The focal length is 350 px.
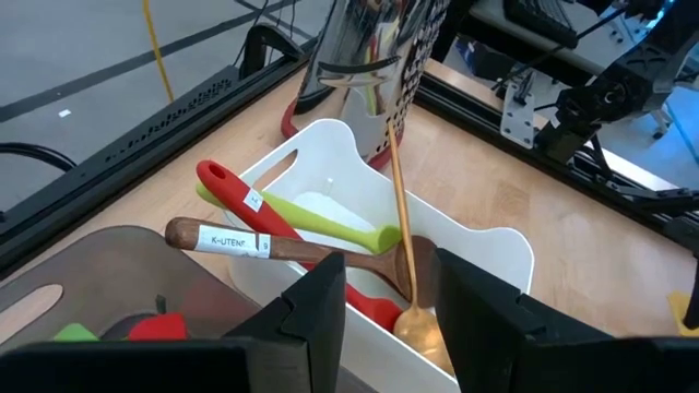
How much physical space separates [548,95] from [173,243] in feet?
2.125

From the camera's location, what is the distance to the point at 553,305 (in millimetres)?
340

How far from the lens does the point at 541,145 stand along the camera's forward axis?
1.617 feet

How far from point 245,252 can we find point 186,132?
0.197 m

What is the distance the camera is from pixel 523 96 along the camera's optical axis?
0.573 meters

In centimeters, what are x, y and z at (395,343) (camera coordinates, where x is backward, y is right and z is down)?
(-18.4, 2.3, 7.5)

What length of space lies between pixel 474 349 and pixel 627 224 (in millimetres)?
524

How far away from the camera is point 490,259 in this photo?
0.917 ft

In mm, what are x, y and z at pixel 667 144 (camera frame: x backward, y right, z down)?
(-2891, 2605, -461)

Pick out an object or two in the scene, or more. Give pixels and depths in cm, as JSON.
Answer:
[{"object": "red spoon", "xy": [236, 197], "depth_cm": 18.0}, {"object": "green spoon", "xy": [327, 223], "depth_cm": 24.2}, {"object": "gold spoon", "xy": [427, 332], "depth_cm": 24.5}, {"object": "white tub", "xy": [480, 246], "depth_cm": 28.5}, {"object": "wooden spoon", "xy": [262, 242], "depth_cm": 17.5}]

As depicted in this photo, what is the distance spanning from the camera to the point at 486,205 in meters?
0.408

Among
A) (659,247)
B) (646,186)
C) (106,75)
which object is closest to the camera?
(659,247)

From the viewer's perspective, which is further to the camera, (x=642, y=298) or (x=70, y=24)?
(x=70, y=24)

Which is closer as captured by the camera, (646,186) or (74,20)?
(646,186)

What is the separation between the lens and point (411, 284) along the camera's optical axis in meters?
0.264

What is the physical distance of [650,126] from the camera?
3039 mm

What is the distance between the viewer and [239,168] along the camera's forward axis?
330mm

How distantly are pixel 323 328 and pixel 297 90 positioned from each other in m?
0.405
